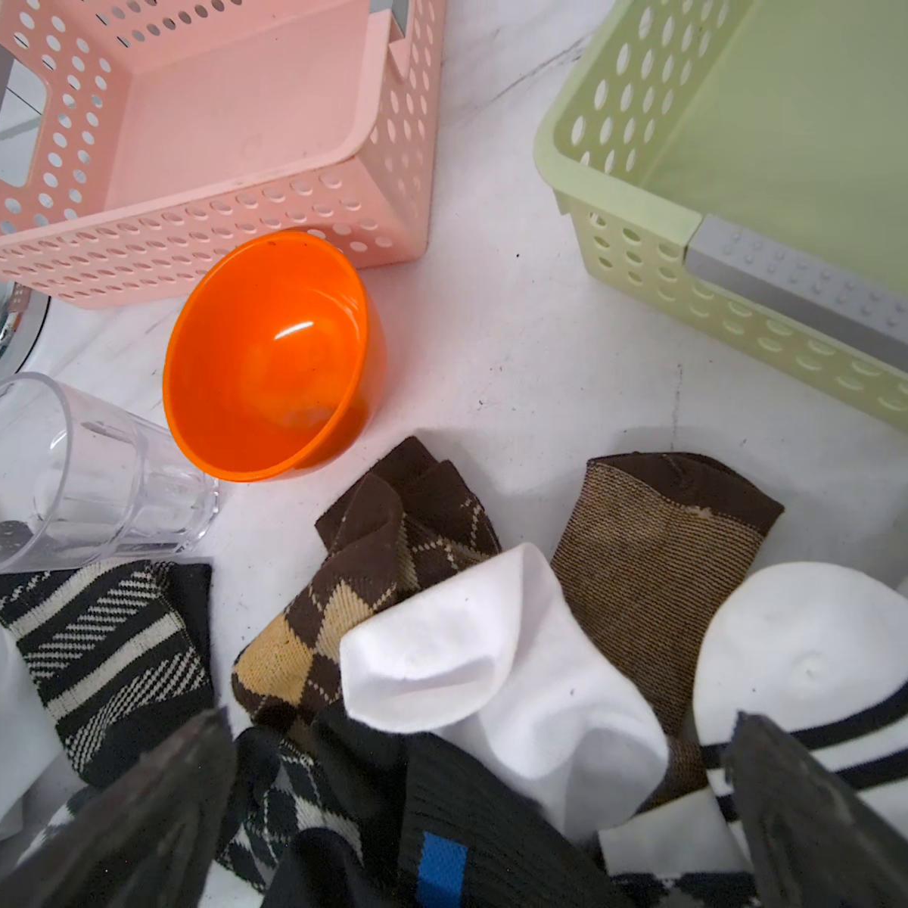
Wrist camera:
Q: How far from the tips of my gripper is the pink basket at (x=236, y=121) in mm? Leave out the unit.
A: 408
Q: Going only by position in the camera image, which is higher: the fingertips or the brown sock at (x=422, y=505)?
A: the brown sock at (x=422, y=505)
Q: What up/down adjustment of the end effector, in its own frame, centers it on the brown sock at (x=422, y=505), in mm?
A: down 35
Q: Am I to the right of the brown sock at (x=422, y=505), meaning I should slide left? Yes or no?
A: yes
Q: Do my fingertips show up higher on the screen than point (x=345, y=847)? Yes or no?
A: yes
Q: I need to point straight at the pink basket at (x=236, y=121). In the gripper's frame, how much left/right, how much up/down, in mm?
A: left 173, up 123
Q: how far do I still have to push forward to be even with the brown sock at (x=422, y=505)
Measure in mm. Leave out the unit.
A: 134
